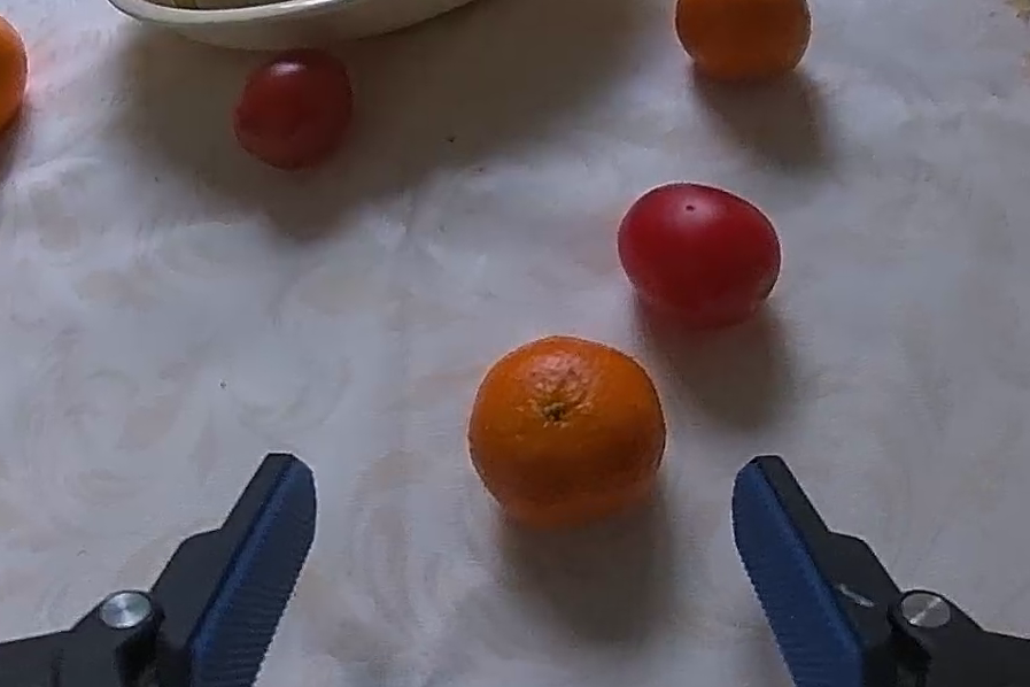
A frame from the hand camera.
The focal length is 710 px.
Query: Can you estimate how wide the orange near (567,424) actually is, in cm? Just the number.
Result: 3.5
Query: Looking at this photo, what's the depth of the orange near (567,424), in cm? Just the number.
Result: 11.6
